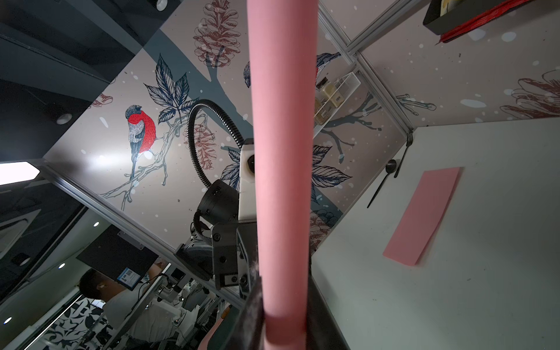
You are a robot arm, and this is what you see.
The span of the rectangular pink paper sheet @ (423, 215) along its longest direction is 30.1 centimeters.
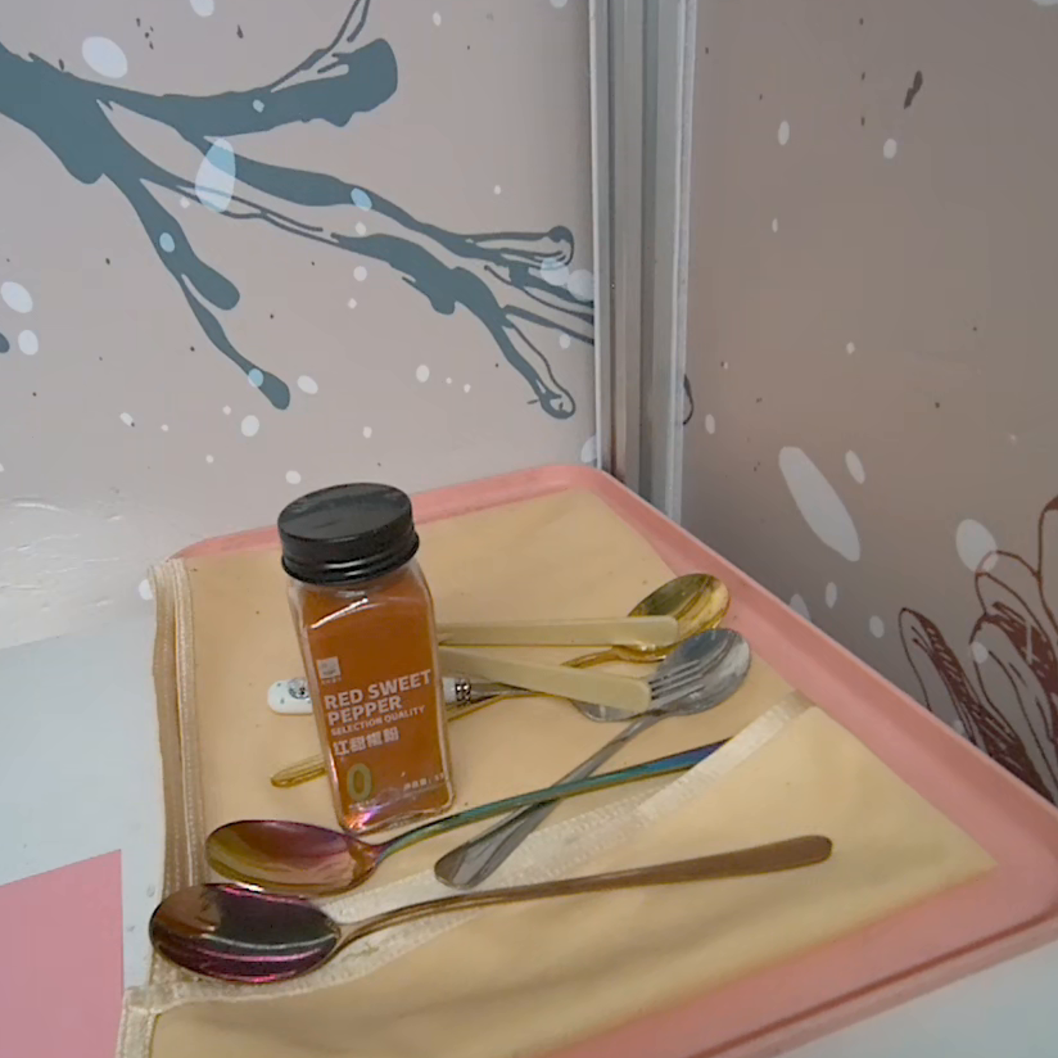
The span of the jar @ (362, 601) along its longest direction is 10.9 centimeters.
